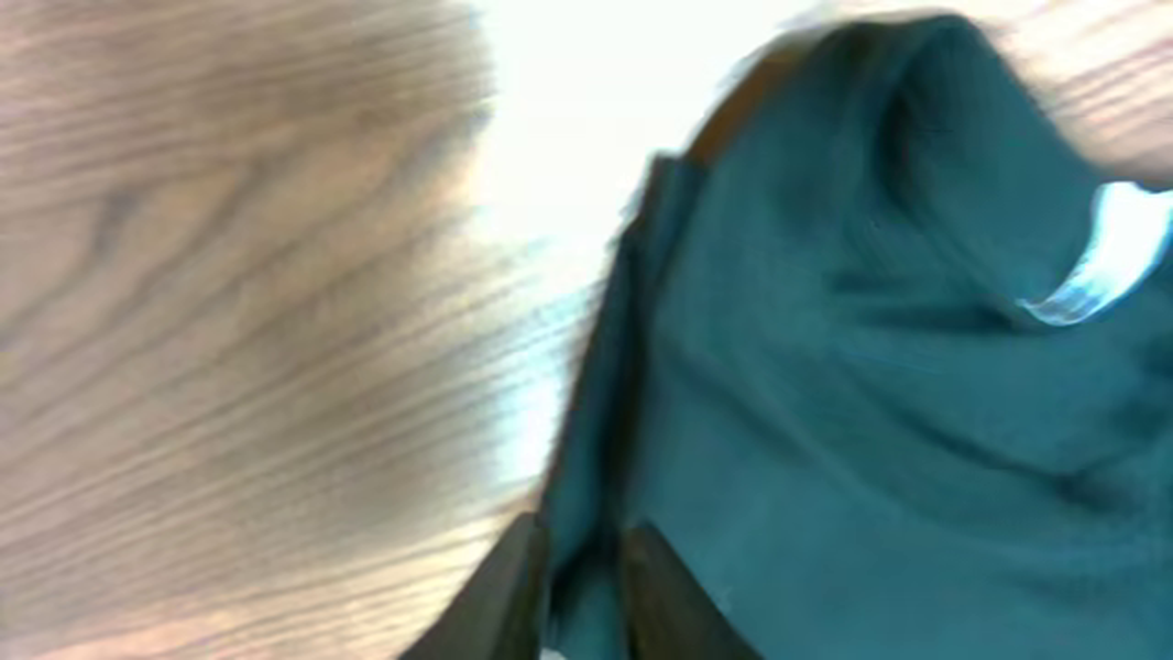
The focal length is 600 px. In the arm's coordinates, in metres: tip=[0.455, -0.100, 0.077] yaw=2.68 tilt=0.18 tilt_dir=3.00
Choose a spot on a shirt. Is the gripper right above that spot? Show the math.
Shirt: pixel (862, 367)
Spot straight below the gripper: (536, 337)
Offset right in the image ≈ 0.102 m
Offset up in the image ≈ -0.015 m
Image right, in the arm's axes = (cos(yaw), sin(yaw)) = (cos(2.68), sin(2.68)) = (-0.895, 0.445)
Image up, in the arm's axes = (-sin(yaw), cos(yaw)) = (-0.445, -0.895)
Move = offset right · image right + offset up · image up = 0.102 · (-0.895, 0.445) + (-0.015) · (-0.445, -0.895) = (-0.085, 0.059) m
New position = tip + move = (0.455, -0.100) + (-0.085, 0.059) = (0.370, -0.041) m
Length of the move = √((-0.085)² + 0.059²) = 0.103 m
Lined up (within 0.02 m)? 0.103 ≥ 0.02, so no
